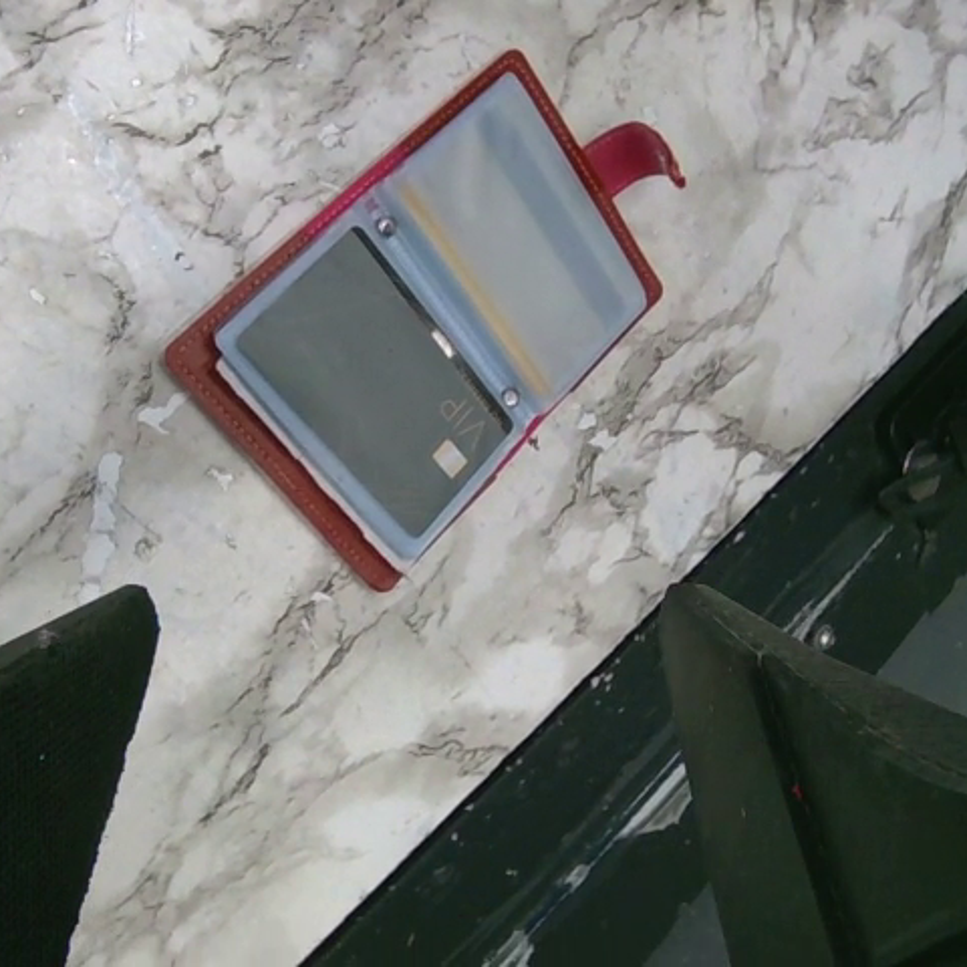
breadth of the card holder located at column 379, row 361 (metres)	0.098
the card holder located at column 379, row 361 distance from lens (metres)	0.270
